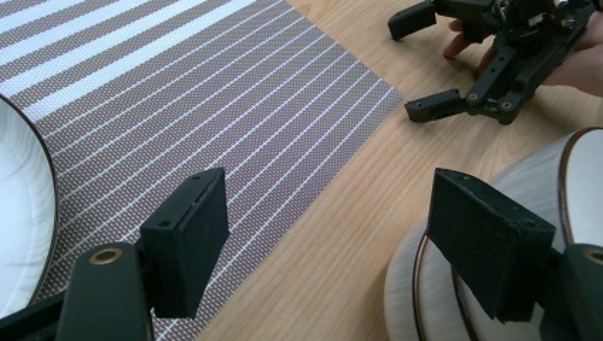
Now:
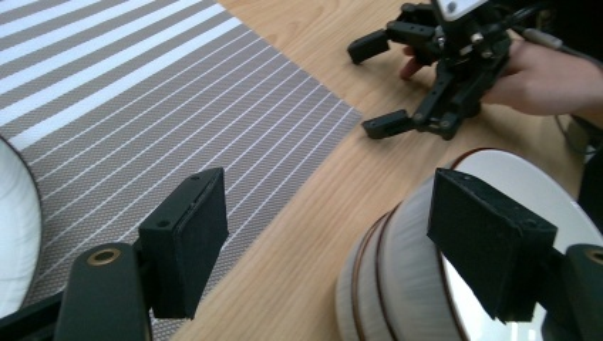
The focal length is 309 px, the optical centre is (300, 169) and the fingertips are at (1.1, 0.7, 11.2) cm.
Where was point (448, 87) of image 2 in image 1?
[510, 63]
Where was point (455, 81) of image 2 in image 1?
[517, 57]
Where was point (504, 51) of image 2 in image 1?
[583, 21]
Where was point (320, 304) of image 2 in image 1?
[361, 303]
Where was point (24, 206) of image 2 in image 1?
[38, 183]
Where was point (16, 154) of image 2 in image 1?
[29, 125]
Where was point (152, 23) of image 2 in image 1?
out of view
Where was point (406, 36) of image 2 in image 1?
[457, 7]
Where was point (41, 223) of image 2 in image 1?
[56, 203]
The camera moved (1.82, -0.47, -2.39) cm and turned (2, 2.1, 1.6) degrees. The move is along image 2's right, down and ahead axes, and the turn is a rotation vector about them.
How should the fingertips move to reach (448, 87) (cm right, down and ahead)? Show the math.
Same point in image 1: (510, 63)
Lens distortion: small
Without the rotation = (510, 63) rotated by (-2, -2.1, -1.6) degrees = (489, 72)
Parallax in x = 489 - 448 = 41 px
Pixels from centre = 489 - 300 = 189 px
Depth = (focal length * move right - pixels from centre * move ahead) / parallax = (309 * 1.82 - 189 * (-2.39)) / 41 = (562.38 - (-451.71)) / 41 = 1014.09 / 41 = 24.7 cm
Right of the camera = (x - centre x) * depth / focal length = (448 - 300) * 24.7 / 309 = 11.8 cm
Down from the camera = (y - centre y) * depth / focal length = (87 - 169) * 24.7 / 309 = -6.6 cm
From the fingertips = (right, down, depth) - fingertips = (11.8, -6.6, 24.7) - (1.1, 0.7, 11.2) = (10.7, -7.3, 13.5) cm
If I closed now, would that point be between the fingertips? no
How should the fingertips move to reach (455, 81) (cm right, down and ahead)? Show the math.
Same point in image 1: (517, 57)
Lens distortion: small
Without the rotation = (517, 57) rotated by (-2, -2.1, -1.6) degrees = (495, 66)
Parallax in x = 495 - 455 = 40 px
Pixels from centre = 495 - 300 = 195 px
Depth = (focal length * move right - pixels from centre * move ahead) / parallax = (309 * 1.82 - 195 * (-2.39)) / 40 = (562.38 - (-466.05)) / 40 = 1028.43 / 40 = 25.7 cm
Right of the camera: about 13.0 cm
Down from the camera: about -7.4 cm
From the fingertips = (right, down, depth) - fingertips = (13.0, -7.4, 25.7) - (1.1, 0.7, 11.2) = (11.9, -8.1, 14.5) cm
If I closed now, would that point be between the fingertips? no
